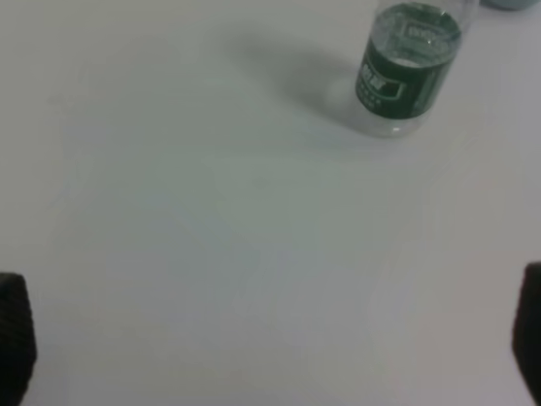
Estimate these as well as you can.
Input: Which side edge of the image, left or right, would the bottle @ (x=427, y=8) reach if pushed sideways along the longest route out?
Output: Left
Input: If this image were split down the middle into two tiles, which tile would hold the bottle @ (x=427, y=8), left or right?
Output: Right
